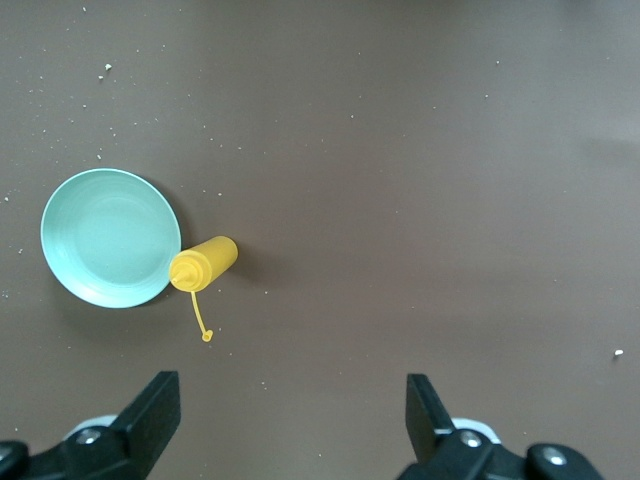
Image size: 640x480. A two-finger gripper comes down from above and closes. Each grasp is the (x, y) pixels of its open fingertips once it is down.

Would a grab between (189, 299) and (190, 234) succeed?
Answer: Yes

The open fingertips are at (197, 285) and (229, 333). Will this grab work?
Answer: No

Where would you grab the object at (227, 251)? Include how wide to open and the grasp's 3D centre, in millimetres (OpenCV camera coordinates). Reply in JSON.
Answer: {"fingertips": [[178, 243], [213, 291]], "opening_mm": 68, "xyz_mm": [-145, 30, 442]}

